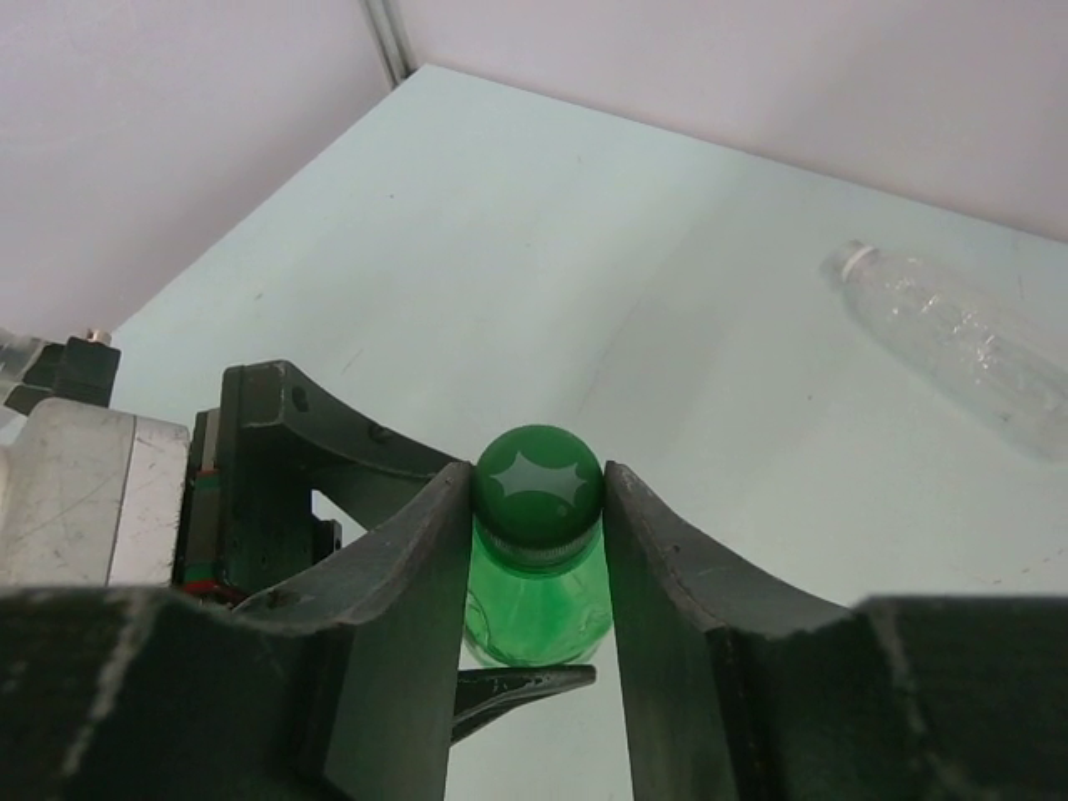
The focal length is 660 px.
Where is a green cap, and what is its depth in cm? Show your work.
Pixel: (539, 479)
Edge pixels: (539, 426), (539, 564)
Apparent size = 564 − 426 = 138 px
Real size ≈ 3.1 cm
Depth = focal length × real size ÷ apparent size = 660 × 3.1 ÷ 138 = 14.8 cm
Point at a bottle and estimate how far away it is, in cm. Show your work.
Pixel: (980, 349)
Edge pixels: (931, 377), (992, 297)
Apparent size = √((992 − 931)² + (377 − 297)²) = 101 px
Real size ≈ 6.6 cm
Depth = focal length × real size ÷ apparent size = 660 × 6.6 ÷ 101 = 43.1 cm
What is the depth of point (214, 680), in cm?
4.0
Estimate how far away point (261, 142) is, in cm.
72.7
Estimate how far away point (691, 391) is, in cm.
49.8
